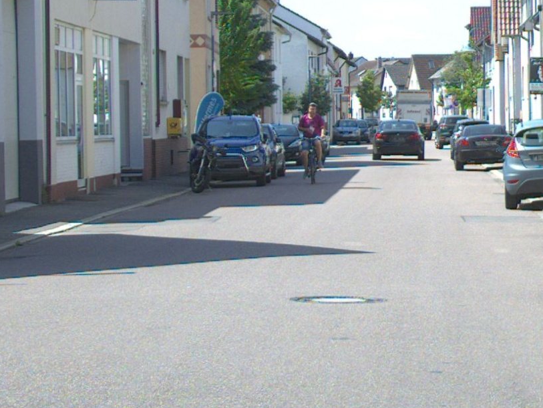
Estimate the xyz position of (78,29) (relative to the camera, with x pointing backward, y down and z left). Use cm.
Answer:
(-4285, -323, 359)

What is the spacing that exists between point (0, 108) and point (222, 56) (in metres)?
38.1

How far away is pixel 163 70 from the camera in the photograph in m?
55.9

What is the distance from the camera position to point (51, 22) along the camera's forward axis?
40092 millimetres

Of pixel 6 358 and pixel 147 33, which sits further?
pixel 147 33

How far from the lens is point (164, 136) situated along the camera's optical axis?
55987 millimetres

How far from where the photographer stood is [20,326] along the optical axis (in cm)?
1693

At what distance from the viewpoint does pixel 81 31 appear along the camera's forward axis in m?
43.4

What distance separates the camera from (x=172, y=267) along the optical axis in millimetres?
23350

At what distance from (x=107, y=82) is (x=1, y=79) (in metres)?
10.8

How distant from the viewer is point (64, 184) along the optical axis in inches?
1600

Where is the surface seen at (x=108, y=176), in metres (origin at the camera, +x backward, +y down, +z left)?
(-46.53, -0.55, 3.29)

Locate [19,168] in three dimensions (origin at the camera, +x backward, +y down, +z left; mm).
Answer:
(-36134, -559, 3939)

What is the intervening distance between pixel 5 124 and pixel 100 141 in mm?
10239

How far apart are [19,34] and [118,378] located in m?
23.3

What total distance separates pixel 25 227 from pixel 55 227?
42 centimetres

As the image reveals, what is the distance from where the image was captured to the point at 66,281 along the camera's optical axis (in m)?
21.5

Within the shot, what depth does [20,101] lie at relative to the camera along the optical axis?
36.3 m

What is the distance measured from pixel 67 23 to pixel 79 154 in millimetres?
2794
